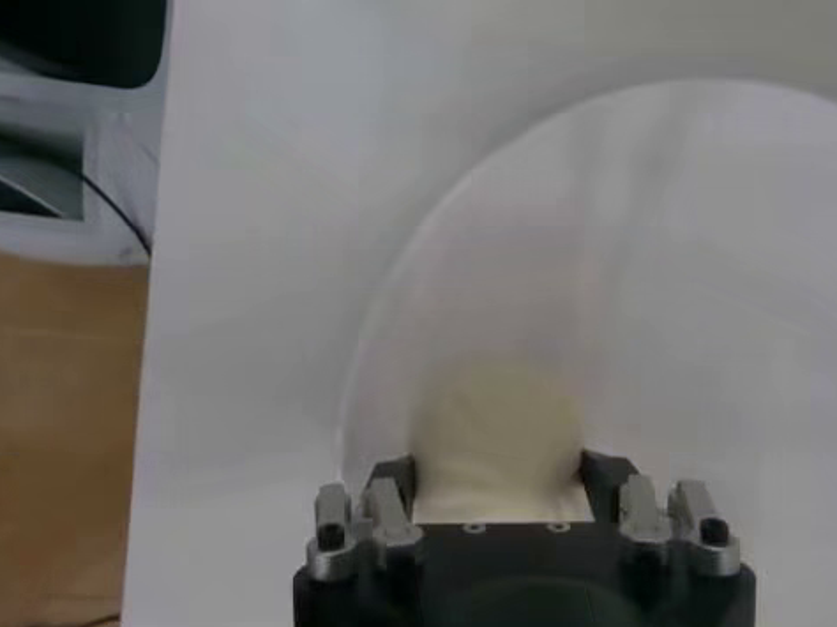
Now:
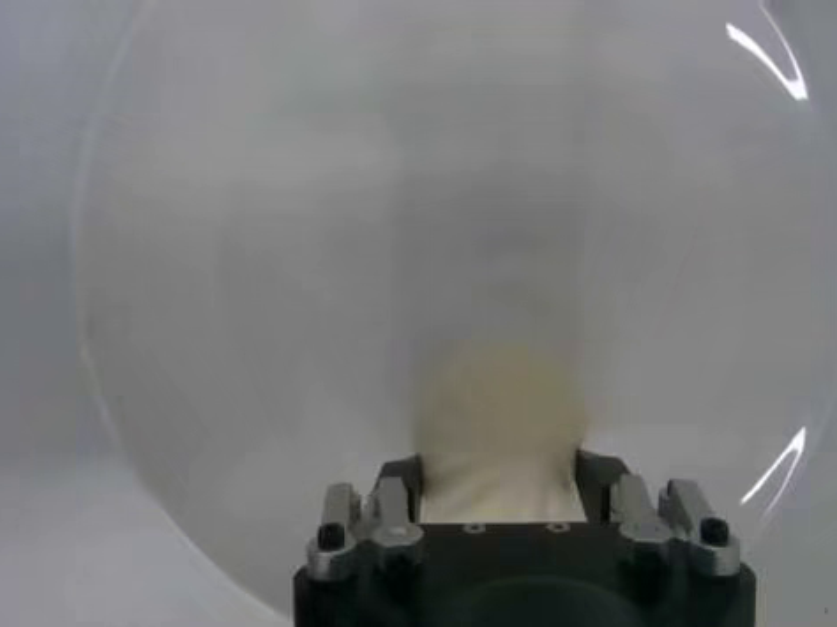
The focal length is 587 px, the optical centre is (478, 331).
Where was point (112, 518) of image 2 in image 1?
hidden
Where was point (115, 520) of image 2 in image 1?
hidden
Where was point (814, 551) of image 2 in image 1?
out of view
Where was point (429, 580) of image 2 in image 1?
on the gripper
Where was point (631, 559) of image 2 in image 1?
on the gripper
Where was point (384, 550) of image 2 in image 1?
on the gripper
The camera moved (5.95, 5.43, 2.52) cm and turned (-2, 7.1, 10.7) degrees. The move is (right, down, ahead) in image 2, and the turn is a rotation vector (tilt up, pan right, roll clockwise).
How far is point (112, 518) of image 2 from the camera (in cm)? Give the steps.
Same point in image 1: hidden, so can't triangulate
Depth ~ 22.5 cm
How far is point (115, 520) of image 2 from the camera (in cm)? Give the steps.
Same point in image 1: hidden, so can't triangulate
Depth ~ 22.5 cm
